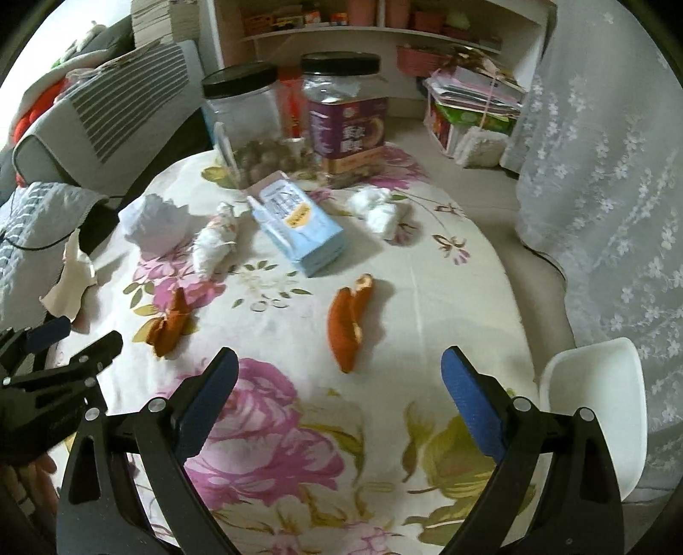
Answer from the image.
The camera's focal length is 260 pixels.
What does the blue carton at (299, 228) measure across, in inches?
About 2.2 in, judging by the image.
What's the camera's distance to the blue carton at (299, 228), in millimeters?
About 249 mm from the camera.
